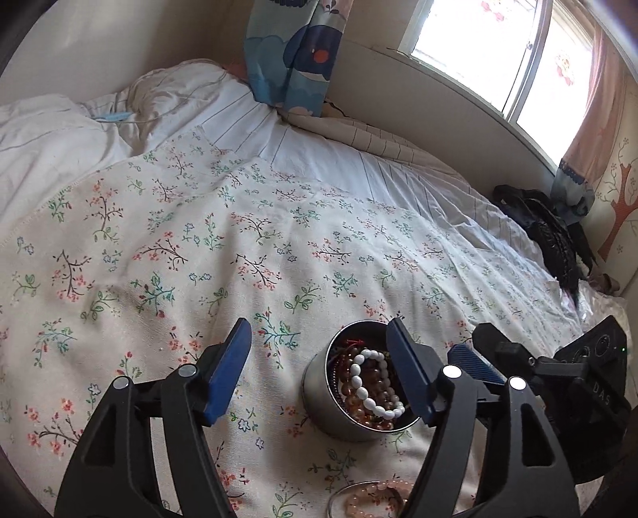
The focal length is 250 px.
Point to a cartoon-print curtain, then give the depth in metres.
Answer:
[291,52], 0.587 metres

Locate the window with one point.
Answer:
[479,52]

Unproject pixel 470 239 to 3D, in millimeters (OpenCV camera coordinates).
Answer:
(405, -53, 558)

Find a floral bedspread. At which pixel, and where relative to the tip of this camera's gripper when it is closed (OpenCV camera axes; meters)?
[247, 255], offset (-0.075, -0.039, 0.130)

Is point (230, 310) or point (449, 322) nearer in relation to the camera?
point (230, 310)

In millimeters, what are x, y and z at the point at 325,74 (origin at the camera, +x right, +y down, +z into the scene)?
(31, -645, 678)

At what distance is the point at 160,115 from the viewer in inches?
14.45

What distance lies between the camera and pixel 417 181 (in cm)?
67.6

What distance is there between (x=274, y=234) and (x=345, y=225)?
127mm

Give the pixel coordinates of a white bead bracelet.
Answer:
(369, 385)

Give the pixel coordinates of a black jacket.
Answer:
(546, 235)

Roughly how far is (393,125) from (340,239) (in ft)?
2.572

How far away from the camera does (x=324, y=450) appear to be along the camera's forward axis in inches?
5.73

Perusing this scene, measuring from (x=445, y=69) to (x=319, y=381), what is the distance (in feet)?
4.583

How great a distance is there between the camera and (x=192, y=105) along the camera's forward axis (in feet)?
1.386

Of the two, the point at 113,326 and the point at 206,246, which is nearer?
the point at 113,326

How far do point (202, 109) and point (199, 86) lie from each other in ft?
0.381

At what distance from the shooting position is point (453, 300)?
11.83 inches

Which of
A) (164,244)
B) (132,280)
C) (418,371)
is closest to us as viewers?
(418,371)

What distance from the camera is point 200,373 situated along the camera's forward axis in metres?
0.071

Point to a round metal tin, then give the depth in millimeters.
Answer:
(319, 403), 154 millimeters

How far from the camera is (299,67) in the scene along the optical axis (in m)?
0.640

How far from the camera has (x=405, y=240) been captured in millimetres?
430
